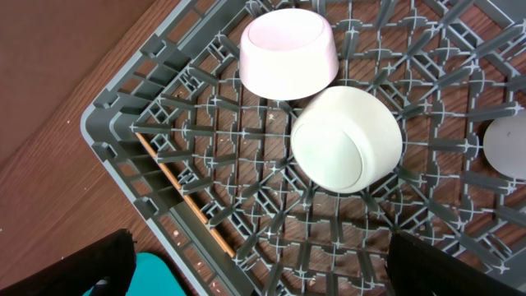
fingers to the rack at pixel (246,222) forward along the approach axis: 0.242 meters.
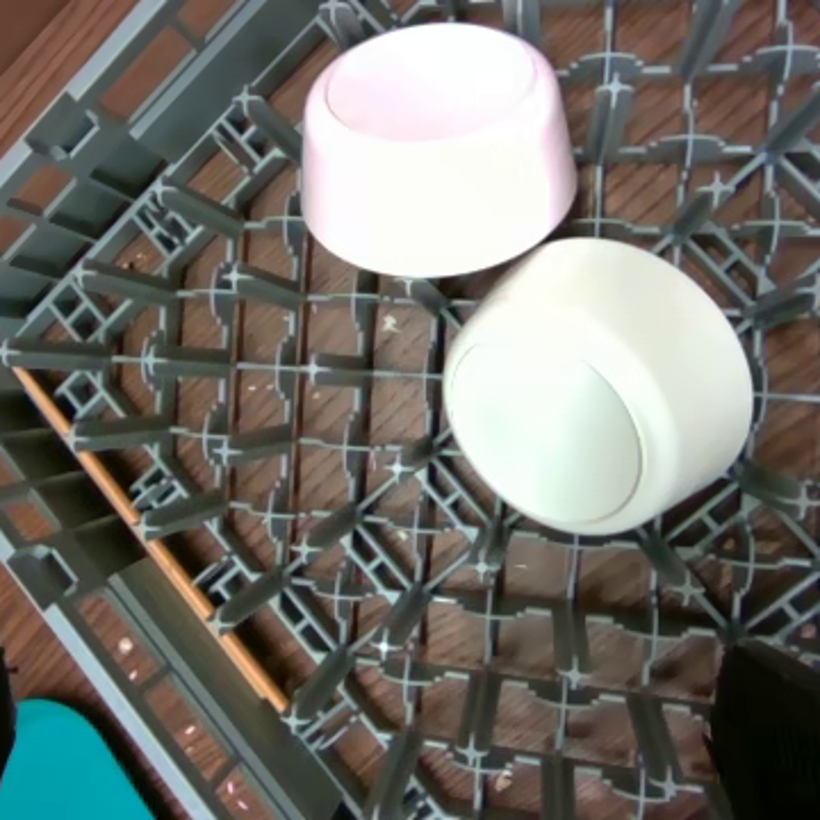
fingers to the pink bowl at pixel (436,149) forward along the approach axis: 0.205 meters.
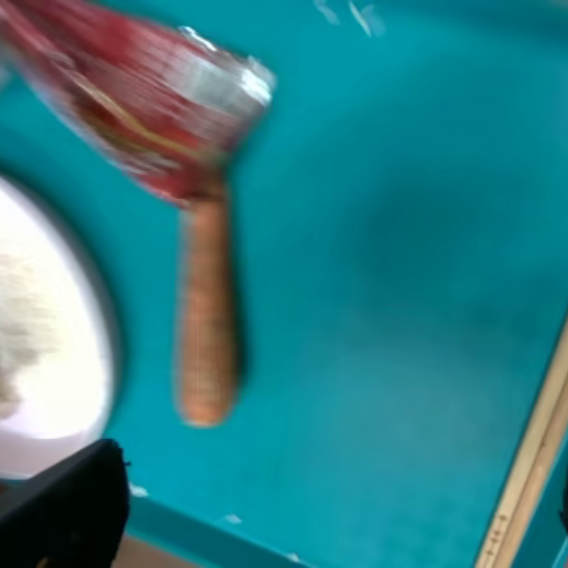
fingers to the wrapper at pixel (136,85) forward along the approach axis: 0.145 meters.
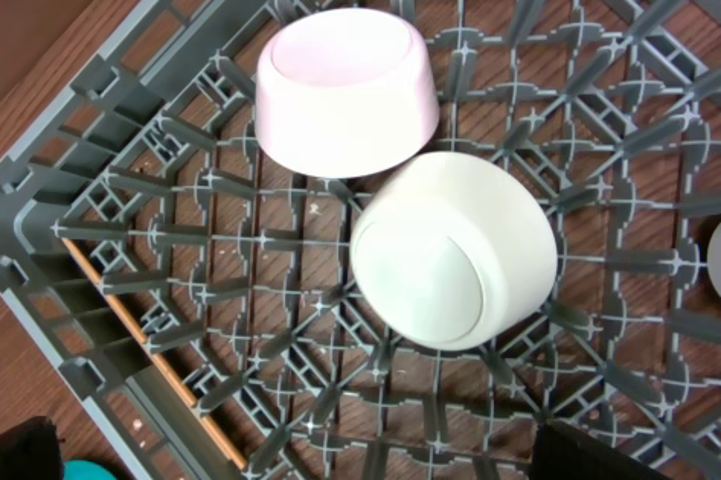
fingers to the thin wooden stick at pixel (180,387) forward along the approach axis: 0.244 meters.
